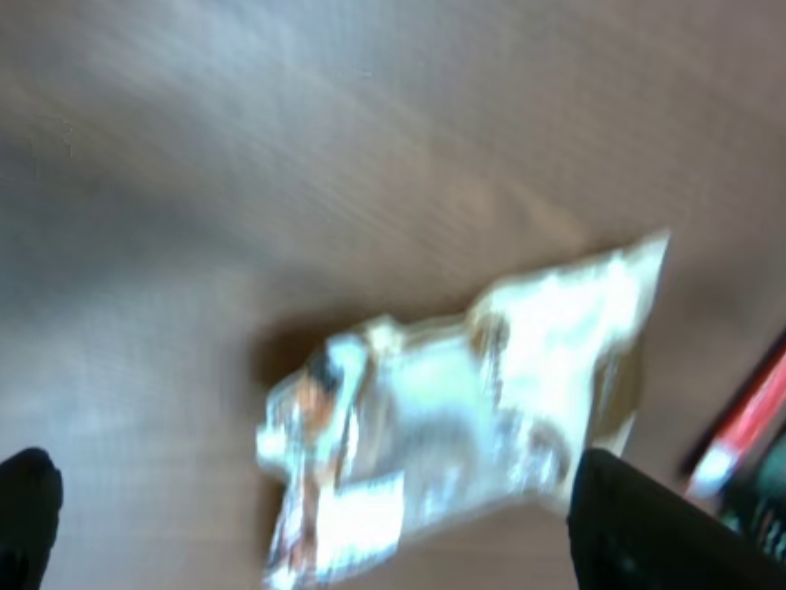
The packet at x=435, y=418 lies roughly 19 cm from the fingertips.
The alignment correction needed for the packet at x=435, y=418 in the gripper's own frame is 6 cm right and 11 cm down.
